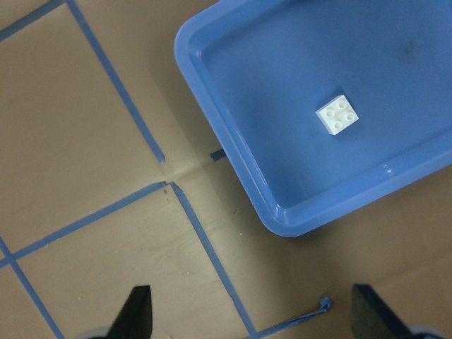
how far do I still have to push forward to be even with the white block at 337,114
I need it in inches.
8.5

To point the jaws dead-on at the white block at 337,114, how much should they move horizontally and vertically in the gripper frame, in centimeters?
right by 10.8; up by 9.6

